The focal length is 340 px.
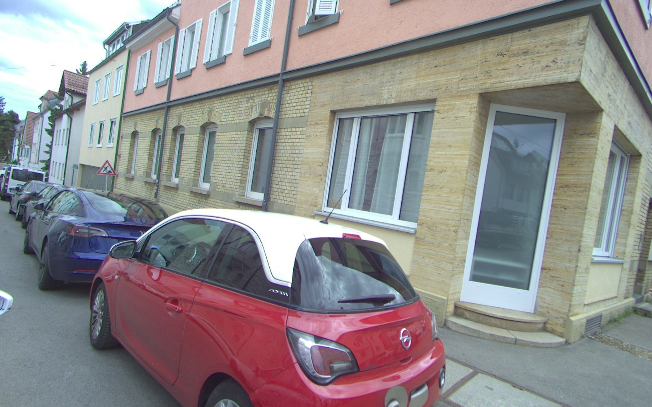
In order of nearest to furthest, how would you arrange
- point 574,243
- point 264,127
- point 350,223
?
1. point 574,243
2. point 350,223
3. point 264,127

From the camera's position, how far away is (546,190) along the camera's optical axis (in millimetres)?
4911

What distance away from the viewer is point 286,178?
7487 millimetres

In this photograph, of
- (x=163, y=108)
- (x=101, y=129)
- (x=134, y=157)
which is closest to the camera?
(x=163, y=108)

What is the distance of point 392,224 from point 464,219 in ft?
4.15

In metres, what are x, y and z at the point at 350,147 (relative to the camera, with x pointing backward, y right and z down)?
(-6.40, 0.45, -1.21)

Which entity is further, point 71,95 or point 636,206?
point 71,95

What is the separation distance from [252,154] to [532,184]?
21.2 feet

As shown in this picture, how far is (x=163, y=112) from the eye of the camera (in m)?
13.1

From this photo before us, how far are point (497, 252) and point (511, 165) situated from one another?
15.8 meters

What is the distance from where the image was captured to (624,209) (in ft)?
21.5

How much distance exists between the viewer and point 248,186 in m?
8.92

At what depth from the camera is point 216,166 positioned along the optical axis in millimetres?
9797

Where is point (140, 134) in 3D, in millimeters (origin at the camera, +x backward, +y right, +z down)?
(-14981, -8377, -3369)

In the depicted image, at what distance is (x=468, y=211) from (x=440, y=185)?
53cm

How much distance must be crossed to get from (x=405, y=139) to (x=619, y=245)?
4846 mm

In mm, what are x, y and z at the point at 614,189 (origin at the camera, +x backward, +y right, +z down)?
(-6238, 5347, -411)

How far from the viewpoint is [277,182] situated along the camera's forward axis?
25.2 ft

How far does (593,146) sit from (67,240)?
7159 mm

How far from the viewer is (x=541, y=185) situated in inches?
200

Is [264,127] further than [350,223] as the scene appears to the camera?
Yes

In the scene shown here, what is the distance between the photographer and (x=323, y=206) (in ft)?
22.3
